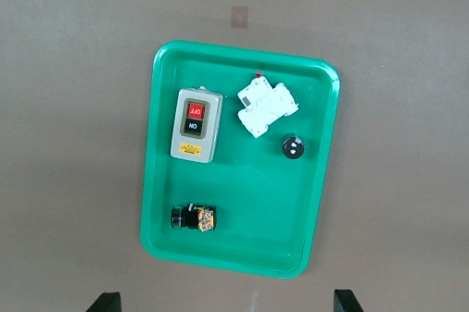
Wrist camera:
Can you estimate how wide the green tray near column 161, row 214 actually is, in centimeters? That'd be about 26.7 cm.
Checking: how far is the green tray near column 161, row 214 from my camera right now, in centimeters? 57.1 cm or so.
